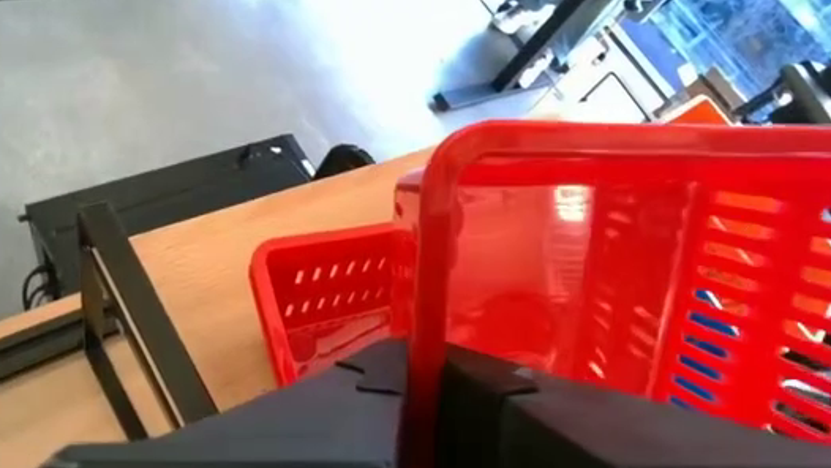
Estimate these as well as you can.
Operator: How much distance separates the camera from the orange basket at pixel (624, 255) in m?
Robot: 0.176
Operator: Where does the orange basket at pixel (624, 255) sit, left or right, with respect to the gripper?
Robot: right
